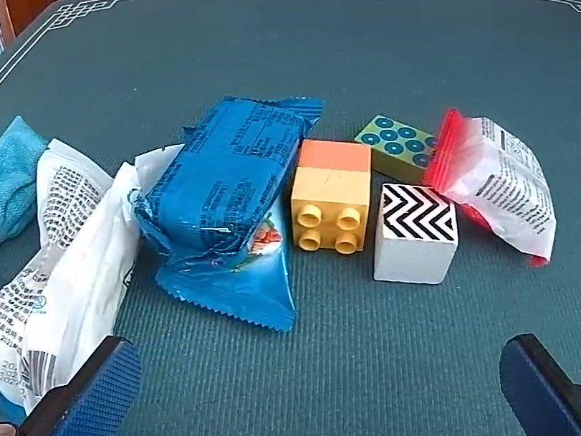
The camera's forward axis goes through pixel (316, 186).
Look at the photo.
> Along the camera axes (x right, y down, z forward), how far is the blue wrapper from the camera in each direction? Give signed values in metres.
(-0.035, -0.005, 0.158)
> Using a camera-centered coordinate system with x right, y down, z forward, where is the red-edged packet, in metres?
(0.074, -0.009, 0.174)
